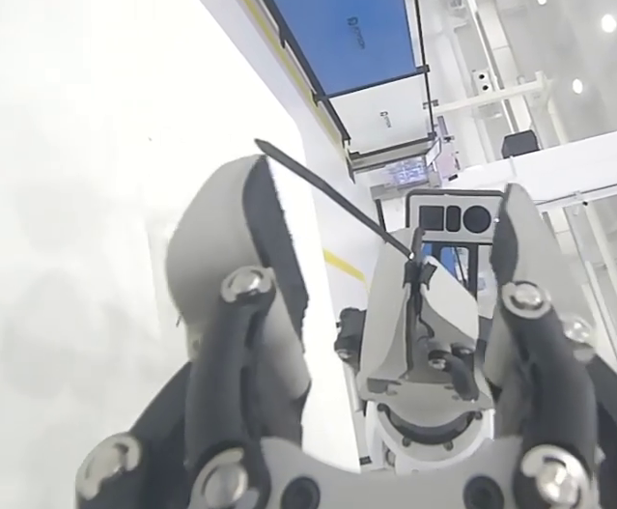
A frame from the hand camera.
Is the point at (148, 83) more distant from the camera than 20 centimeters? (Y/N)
Y

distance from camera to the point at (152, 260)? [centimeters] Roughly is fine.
33 centimeters

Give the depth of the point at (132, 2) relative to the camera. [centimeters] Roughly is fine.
36 centimeters

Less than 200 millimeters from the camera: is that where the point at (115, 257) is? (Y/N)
N

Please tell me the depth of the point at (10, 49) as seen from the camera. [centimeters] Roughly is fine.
24 centimeters

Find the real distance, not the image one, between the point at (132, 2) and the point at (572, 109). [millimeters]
4899 millimeters

